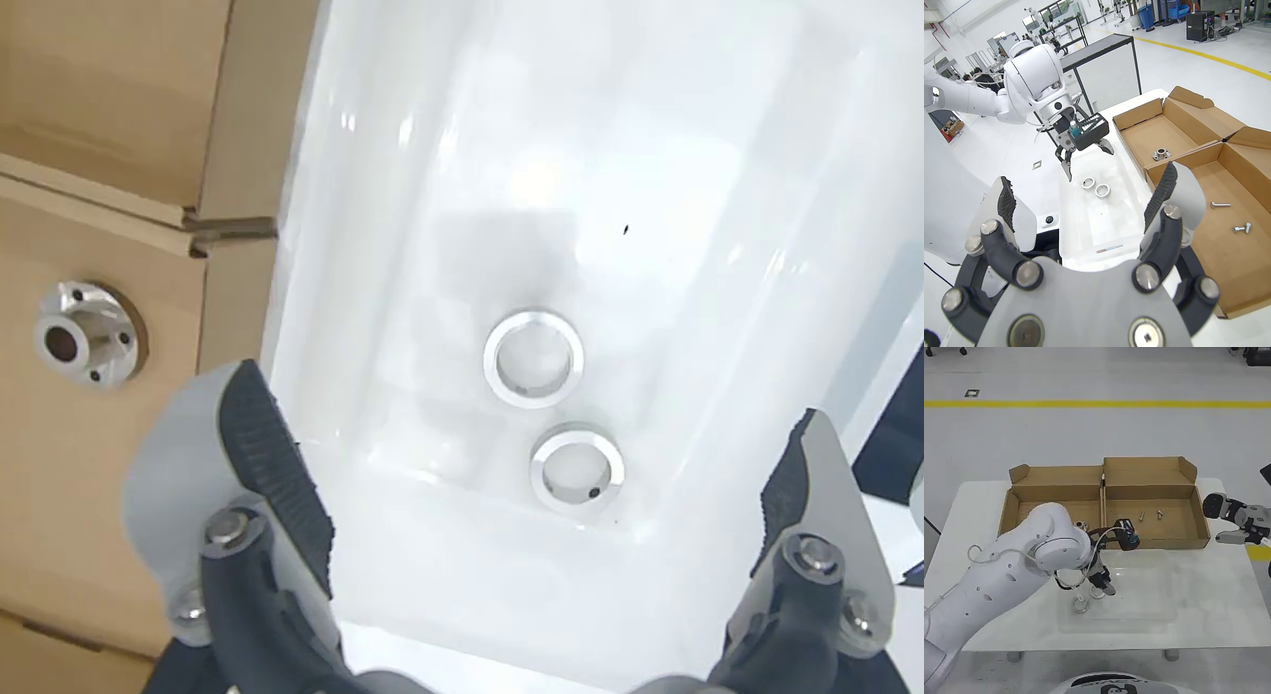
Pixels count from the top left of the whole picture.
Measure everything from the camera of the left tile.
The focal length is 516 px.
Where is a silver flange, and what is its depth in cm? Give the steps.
Pixel: (86, 336)
Edge pixels: (75, 380), (106, 288)
Size in the image = sqrt((106 - 75)**2 + (380 - 288)**2) = 97 px
True size ~ 4.8 cm
Depth = focal length * true size / size in the image = 516 * 4.8 / 97 = 25.5 cm
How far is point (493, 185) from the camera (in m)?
0.236
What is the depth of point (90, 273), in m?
0.247
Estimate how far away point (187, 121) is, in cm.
22.6
